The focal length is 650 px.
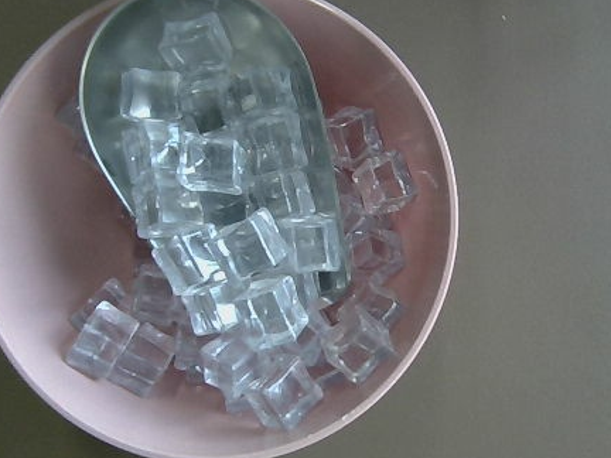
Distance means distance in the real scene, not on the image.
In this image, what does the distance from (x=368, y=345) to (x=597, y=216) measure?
164 millimetres

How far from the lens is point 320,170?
275mm

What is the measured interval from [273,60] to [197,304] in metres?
0.108

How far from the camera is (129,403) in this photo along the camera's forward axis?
29.2 centimetres

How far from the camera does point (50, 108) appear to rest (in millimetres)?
298

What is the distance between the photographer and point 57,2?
15.21 inches

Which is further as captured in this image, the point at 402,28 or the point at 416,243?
the point at 402,28

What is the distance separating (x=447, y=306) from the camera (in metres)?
0.353

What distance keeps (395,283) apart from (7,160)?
0.587 feet

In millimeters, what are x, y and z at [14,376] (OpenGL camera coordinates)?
(-159, -81, -364)

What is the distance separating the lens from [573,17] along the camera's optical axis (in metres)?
0.366

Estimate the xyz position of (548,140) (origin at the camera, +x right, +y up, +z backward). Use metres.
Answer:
(0.135, 0.049, -0.359)

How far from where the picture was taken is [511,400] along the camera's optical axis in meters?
0.345

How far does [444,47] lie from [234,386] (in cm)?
22.0

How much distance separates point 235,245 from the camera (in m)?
0.273

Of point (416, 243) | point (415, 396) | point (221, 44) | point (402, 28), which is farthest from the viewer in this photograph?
point (402, 28)

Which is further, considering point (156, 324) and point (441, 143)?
point (156, 324)

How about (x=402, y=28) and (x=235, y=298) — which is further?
(x=402, y=28)

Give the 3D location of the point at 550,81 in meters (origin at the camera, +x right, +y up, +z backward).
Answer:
(0.137, 0.083, -0.363)

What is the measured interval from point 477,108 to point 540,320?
0.402ft

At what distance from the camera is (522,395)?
0.345 m

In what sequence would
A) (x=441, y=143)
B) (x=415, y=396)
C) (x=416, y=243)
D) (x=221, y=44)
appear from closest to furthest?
(x=441, y=143) → (x=221, y=44) → (x=416, y=243) → (x=415, y=396)
